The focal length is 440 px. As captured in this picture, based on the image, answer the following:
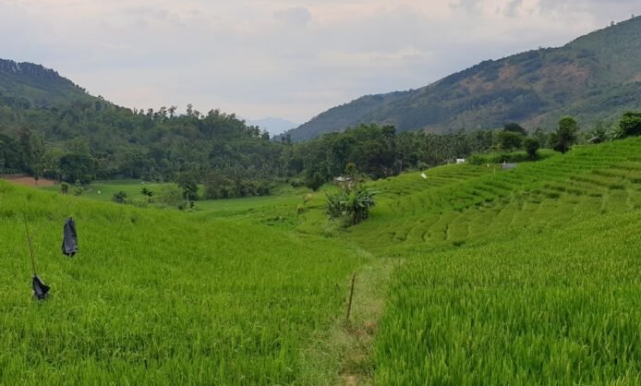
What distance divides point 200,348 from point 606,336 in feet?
11.3

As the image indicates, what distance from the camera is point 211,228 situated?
628 inches

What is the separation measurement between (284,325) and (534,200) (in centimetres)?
2141

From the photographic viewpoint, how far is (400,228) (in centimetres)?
2546

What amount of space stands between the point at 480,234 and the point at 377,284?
12863mm

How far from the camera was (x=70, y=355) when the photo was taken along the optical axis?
152 inches

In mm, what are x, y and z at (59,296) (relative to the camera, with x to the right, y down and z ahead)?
(-3359, 1339, 5650)

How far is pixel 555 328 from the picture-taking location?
3846mm

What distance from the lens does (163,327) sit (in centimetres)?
457

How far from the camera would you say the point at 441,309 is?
4.60m

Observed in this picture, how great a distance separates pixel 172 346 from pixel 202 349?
295mm

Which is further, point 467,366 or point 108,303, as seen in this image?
point 108,303

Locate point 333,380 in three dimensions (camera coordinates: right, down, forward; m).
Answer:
(0.11, 1.49, 3.46)

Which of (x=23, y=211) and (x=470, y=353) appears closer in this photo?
(x=470, y=353)

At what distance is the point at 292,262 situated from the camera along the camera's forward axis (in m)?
11.1

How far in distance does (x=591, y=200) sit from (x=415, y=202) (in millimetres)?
15071

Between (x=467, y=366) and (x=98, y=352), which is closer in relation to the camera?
(x=467, y=366)

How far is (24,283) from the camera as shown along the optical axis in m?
6.17

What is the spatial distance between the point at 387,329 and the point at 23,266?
628 centimetres

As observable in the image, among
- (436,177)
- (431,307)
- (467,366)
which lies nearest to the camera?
(467,366)

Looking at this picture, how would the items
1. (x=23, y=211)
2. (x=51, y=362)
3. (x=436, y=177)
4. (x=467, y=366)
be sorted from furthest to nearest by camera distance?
(x=436, y=177) > (x=23, y=211) > (x=51, y=362) > (x=467, y=366)

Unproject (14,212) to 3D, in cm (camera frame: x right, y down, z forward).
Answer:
(-800, 52, 1148)

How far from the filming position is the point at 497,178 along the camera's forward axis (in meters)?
30.3
